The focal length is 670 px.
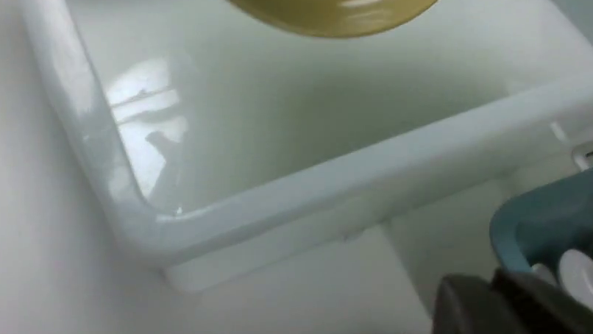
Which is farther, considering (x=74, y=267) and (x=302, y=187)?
(x=74, y=267)

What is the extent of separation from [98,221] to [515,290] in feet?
1.278

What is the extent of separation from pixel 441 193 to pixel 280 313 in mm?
134

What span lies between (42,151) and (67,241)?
8.0cm

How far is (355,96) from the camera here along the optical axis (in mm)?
522

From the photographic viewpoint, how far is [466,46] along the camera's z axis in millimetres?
554

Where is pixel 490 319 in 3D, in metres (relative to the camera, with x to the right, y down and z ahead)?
(0.029, 0.023, 0.104)

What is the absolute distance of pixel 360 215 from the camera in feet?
1.437

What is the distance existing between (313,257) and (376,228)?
4.7 centimetres

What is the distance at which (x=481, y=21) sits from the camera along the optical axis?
569 mm

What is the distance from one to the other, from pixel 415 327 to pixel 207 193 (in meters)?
0.164

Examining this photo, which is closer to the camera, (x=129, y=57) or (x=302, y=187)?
(x=302, y=187)

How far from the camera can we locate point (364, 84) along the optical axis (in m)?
0.529

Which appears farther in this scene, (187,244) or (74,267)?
(74,267)

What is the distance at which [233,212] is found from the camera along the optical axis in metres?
0.315

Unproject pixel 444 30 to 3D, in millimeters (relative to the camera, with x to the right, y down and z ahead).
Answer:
(121, -113, 562)

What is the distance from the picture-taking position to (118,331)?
1.396 feet

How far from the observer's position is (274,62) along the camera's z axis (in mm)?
535

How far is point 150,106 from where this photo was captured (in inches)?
20.03

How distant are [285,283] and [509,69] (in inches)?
9.92

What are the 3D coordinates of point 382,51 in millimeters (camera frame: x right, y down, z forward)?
(69, -94, 548)
